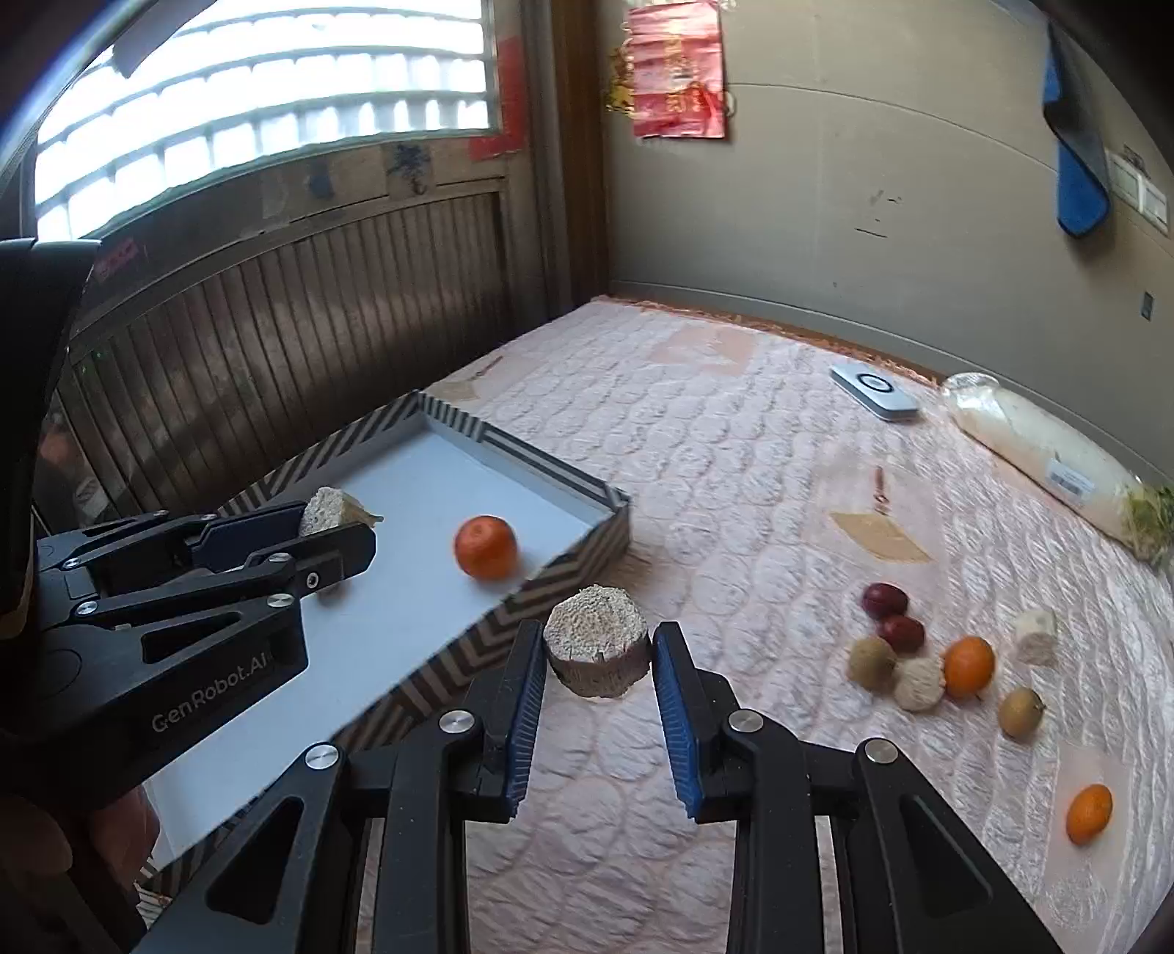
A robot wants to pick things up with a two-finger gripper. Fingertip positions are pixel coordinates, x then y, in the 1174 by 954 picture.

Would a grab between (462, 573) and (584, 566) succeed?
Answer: No

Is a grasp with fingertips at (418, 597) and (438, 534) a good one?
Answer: No

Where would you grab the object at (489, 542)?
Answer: [[445, 600], [530, 529]]

